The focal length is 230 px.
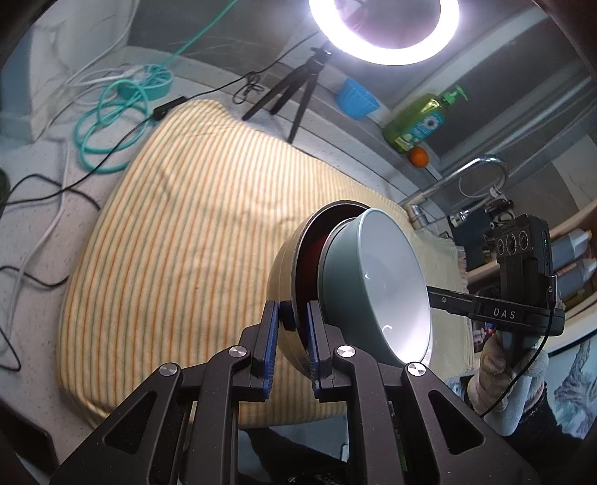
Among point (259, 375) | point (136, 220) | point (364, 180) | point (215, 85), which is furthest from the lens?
point (364, 180)

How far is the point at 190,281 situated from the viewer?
0.206m

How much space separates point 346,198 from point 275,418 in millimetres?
357

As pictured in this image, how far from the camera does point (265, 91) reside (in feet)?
1.362

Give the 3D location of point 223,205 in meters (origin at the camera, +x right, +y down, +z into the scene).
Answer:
(-0.084, -0.050, 0.258)

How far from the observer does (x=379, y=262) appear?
153mm

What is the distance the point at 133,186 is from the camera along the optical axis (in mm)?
202

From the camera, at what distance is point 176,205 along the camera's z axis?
225 millimetres

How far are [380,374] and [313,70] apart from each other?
1.369ft

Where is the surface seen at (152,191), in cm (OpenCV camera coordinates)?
(-15.8, -6.2, 21.3)

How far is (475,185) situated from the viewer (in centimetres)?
63.2

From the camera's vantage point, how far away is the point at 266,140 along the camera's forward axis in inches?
13.91

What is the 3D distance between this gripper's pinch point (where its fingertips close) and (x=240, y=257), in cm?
13.3

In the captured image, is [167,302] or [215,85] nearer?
[167,302]

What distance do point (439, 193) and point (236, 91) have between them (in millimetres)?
715

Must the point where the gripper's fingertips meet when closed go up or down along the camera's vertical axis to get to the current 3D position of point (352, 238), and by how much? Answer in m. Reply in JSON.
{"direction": "up", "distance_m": 0.039}

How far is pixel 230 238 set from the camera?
249 millimetres

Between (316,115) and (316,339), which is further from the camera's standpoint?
(316,115)

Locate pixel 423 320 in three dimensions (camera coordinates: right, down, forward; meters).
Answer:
(0.098, 0.056, 0.150)

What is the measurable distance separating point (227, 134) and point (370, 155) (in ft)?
1.304

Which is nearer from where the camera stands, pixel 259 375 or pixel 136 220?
pixel 259 375

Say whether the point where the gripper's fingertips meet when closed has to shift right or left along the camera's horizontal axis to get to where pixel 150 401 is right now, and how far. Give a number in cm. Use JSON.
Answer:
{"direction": "left", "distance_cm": 4.4}

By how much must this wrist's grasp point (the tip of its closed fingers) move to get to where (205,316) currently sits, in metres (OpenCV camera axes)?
(-0.085, 0.031, 0.071)

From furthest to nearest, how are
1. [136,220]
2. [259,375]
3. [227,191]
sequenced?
[227,191] → [136,220] → [259,375]

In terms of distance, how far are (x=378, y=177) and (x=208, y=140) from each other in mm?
484

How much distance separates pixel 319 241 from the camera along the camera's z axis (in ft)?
0.465

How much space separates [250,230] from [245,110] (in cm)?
30.8
